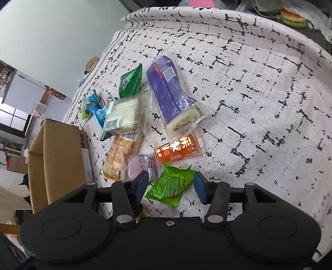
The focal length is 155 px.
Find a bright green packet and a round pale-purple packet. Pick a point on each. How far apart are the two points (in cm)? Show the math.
Bright green packet: pixel (172, 186), depth ≈ 16.2 cm
Round pale-purple packet: pixel (141, 166), depth ≈ 18.1 cm
Gap across the image ≈ 4.1 cm
Depth gap = 18.1 − 16.2 = 1.9 cm
Straight-line distance = √(gap across the image² + depth gap²) = √(4.1² + 1.9²) = 4.5 cm
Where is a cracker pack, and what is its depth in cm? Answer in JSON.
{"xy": [122, 153], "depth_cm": 20.3}
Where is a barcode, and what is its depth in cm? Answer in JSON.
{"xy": [112, 124], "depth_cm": 19.4}
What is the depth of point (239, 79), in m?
0.168
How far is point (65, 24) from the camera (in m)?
0.705
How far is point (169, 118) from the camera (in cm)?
17.1
